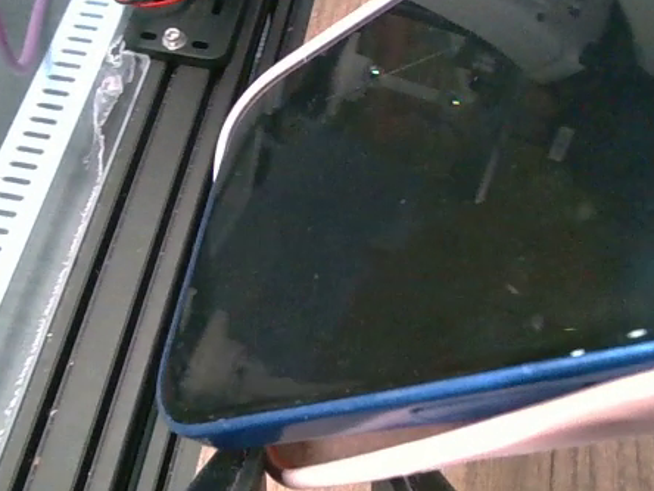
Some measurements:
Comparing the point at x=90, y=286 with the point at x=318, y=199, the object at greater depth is the point at x=90, y=286.
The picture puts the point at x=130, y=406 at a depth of 29.3 cm.
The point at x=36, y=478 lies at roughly 27.6 cm from the camera.
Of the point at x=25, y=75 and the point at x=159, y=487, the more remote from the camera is the point at x=25, y=75.
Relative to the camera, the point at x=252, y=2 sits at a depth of 40.4 cm.
